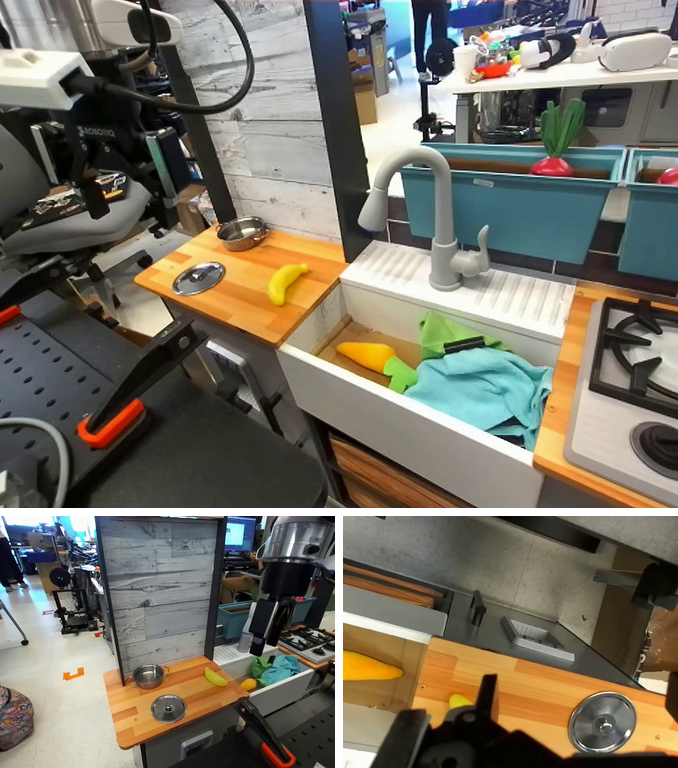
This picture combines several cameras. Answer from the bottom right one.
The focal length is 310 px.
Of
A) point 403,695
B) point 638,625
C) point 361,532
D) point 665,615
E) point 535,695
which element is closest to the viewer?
point 535,695

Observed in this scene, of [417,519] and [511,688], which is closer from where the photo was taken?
[511,688]

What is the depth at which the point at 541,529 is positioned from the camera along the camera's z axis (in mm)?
907

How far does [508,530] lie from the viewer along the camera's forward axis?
908mm

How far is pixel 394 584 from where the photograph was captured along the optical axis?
66.1 centimetres

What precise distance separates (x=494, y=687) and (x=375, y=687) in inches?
14.84

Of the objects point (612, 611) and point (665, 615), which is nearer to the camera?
point (612, 611)

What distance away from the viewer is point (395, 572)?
901 millimetres

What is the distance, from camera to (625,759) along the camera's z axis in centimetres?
9.2

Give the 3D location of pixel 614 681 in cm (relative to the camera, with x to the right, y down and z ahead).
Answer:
(14.6, 5.5, 42.6)

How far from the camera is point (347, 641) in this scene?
17.19 inches

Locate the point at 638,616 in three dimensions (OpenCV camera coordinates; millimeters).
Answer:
(317, -63, 757)

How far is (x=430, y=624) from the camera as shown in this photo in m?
0.418

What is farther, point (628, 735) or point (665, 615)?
point (665, 615)

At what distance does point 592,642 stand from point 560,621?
127 millimetres

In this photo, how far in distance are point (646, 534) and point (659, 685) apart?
2.850 feet

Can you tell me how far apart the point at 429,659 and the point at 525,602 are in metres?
0.633

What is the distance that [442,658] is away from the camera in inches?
14.58

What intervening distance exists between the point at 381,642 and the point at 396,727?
36.5cm

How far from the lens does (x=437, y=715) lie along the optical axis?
1.276 feet

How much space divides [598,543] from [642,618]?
350 millimetres

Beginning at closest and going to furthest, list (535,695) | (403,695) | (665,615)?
(535,695) < (403,695) < (665,615)

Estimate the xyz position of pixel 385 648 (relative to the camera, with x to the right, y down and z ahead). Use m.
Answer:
(-0.173, 0.009, 0.447)
